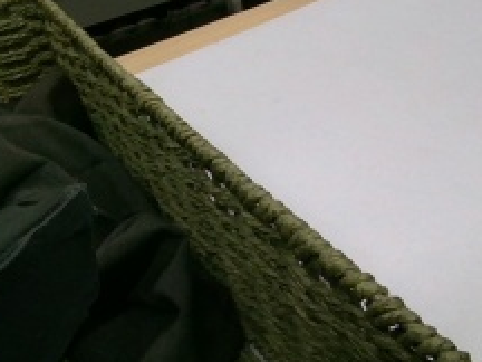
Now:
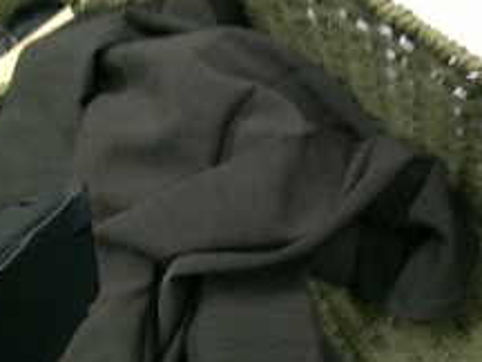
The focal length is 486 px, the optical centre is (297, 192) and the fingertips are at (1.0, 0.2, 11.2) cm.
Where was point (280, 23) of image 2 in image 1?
[115, 138]
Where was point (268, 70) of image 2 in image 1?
[75, 160]
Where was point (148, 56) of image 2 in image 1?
out of view
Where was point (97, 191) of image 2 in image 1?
out of view
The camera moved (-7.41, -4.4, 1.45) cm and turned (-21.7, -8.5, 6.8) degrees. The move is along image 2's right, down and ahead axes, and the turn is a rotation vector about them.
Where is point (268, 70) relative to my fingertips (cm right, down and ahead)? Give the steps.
Match in image 1: (75, 160)
Lens distortion: small
Corrected for the turn = (75, 160) rotated by (21.7, 8.5, -6.8) degrees = (129, -7)
Shift in x = 129 - 268 = -139 px
Pixels from centre = 129 - 297 = -168 px
Depth = (focal length × move right - pixels from centre × move ahead) / shift = (486 × (-7.41) - (-168) × 1.45) / (-139) = (-3601.26 - (-243.6)) / (-139) = -3357.66 / (-139) = 24.2 cm
Right of the camera = (x - centre x) × depth / focal length = (268 - 297) × 24.2 / 486 = -1.4 cm
Down from the camera = (y - centre y) × depth / focal length = (70 - 192) × 24.2 / 486 = -6.1 cm
From the fingertips = (right, down, depth) - fingertips = (-1.4, -6.1, 24.2) - (1.0, 0.2, 11.2) = (-2.4, -6.3, 13.0) cm
Would the fingertips close on that exact spot? no
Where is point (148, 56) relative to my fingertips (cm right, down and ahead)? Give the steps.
Match in image 1: out of view, so can't triangulate
Depth by eye ≈ 22.6 cm
Right of the camera = (x - centre x) × depth / focal length = (148 - 297) × 22.6 / 486 = -6.9 cm
Down from the camera = (y - centre y) × depth / focal length = (56 - 192) × 22.6 / 486 = -6.3 cm
From the fingertips = (right, down, depth) - fingertips = (-6.9, -6.3, 22.6) - (1.0, 0.2, 11.2) = (-7.9, -6.5, 11.4) cm
Would the fingertips close on that exact spot? no
